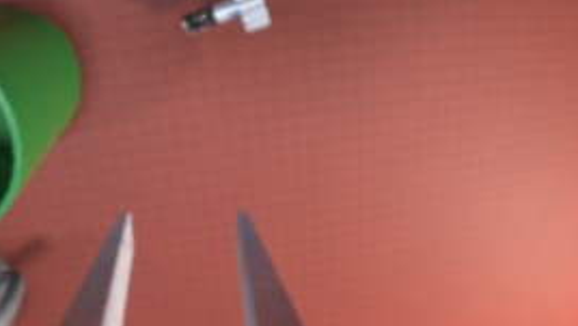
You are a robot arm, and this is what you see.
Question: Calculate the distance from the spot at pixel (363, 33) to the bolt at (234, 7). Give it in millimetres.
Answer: around 76mm

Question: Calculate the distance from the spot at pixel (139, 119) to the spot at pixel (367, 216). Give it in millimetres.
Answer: around 154mm

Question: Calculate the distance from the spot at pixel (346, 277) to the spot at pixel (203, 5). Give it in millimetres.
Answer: around 199mm

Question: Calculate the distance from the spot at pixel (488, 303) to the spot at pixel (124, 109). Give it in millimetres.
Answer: around 308mm

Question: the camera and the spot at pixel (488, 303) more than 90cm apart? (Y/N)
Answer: N

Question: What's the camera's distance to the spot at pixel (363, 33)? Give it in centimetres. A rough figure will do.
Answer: around 27cm

